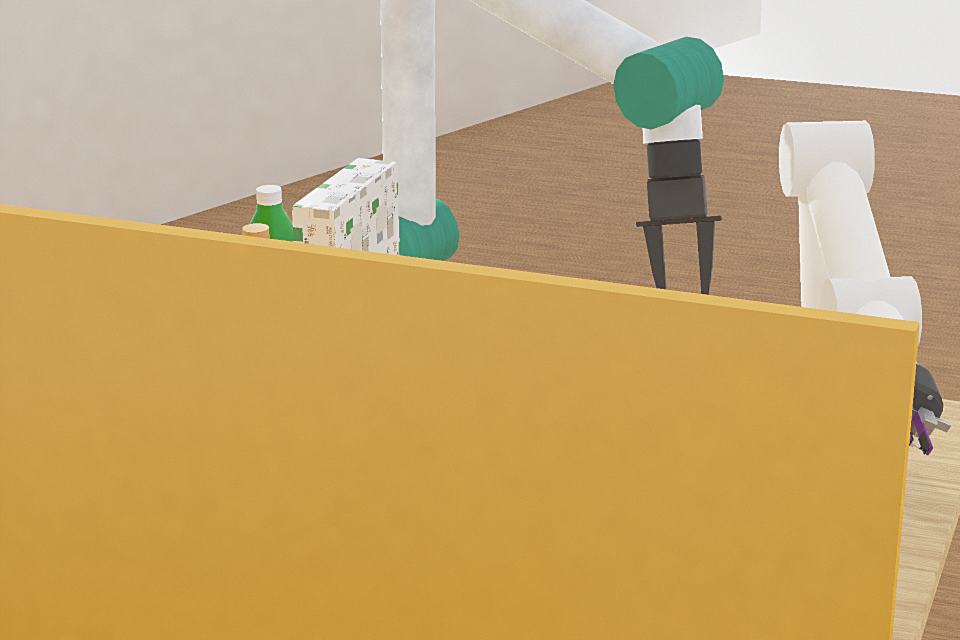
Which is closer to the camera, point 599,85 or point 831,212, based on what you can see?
point 831,212

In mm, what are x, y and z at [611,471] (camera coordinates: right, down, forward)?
(113, 130, 1599)

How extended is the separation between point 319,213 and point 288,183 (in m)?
3.50

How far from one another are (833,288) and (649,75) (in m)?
0.34

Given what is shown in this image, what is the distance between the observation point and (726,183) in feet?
18.24

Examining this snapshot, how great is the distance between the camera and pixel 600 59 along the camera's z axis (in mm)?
2230

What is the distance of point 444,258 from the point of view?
2530 millimetres

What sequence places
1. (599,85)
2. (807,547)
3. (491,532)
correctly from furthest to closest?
(599,85)
(491,532)
(807,547)

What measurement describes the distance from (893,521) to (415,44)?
108.4 cm

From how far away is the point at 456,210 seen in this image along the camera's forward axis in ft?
17.57

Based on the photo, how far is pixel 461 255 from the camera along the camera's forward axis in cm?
501.5

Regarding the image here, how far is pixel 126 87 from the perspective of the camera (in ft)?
16.60

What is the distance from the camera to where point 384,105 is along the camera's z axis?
2426 millimetres

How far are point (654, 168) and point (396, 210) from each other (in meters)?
0.33

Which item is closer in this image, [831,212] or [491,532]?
[491,532]

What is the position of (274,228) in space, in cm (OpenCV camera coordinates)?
(-24.6, -11.0, 223.8)

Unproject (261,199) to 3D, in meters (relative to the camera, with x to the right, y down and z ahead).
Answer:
(-0.262, -0.144, 2.235)

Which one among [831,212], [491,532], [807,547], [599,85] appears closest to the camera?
[807,547]

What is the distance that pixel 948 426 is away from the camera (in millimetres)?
1908

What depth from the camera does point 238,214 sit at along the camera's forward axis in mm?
5342

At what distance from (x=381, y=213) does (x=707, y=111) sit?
414.7 centimetres

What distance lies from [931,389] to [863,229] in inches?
10.63

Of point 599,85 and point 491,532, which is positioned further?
point 599,85
